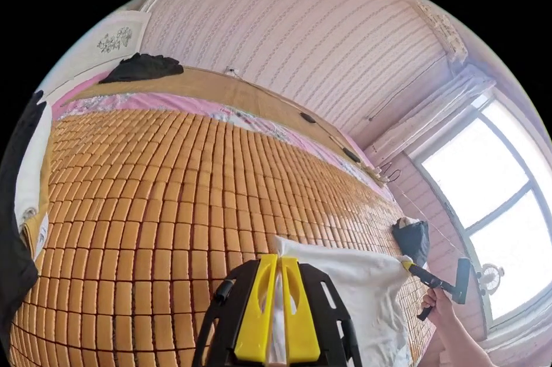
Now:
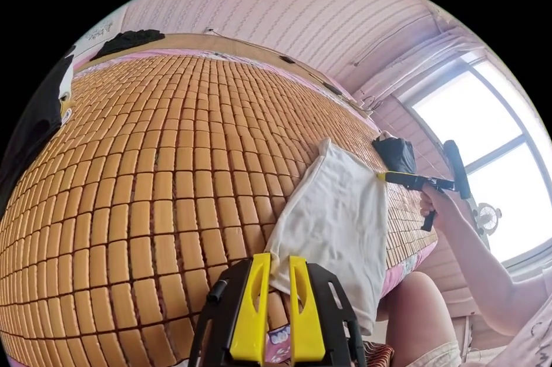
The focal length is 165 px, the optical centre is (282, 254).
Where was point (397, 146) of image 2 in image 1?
[417, 235]
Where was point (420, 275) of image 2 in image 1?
out of view
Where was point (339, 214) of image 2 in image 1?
out of view
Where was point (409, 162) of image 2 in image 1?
[425, 248]
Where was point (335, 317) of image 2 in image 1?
on the gripper
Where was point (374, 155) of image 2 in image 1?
[395, 251]
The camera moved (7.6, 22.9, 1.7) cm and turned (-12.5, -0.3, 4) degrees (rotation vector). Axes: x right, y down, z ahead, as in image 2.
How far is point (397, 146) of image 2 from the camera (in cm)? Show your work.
Match in image 1: (417, 235)
Lens distortion: too large to triangulate
Depth by eye ≈ 52.2 cm
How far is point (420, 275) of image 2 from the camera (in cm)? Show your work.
Match in image 1: out of view, so can't triangulate
Depth by eye ≈ 38.1 cm
